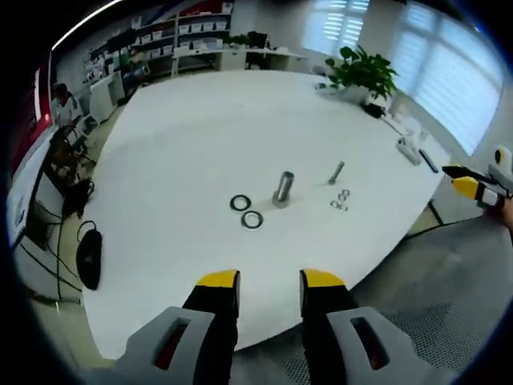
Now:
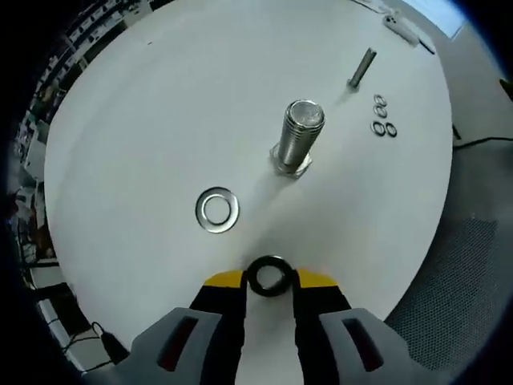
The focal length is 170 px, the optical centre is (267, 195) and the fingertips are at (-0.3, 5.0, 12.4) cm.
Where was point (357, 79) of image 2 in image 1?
[333, 178]
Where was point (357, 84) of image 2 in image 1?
[333, 181]
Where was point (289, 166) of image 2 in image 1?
[279, 201]
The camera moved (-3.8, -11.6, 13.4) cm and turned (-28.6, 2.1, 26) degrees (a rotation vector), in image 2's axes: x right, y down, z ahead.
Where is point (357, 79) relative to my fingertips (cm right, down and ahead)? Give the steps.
Same point in image 1: (333, 178)
Lens distortion: too large to triangulate
Depth by eye ≈ 13.8 cm
Right of the camera ≈ 10.0 cm
Down from the camera ≈ -12.9 cm
Offset = (right, down, depth) - fingertips = (10.0, -12.9, 13.8) - (-0.3, 5.0, 12.4) = (10.3, -17.9, 1.4) cm
Between the fingers? no
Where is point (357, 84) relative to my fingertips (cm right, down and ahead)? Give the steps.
Same point in image 1: (333, 181)
Lens distortion: too large to triangulate
Depth by eye ≈ 14.6 cm
Right of the camera ≈ 10.4 cm
Down from the camera ≈ -12.8 cm
Offset = (right, down, depth) - fingertips = (10.4, -12.8, 14.6) - (-0.3, 5.0, 12.4) = (10.7, -17.8, 2.2) cm
Between the fingers? no
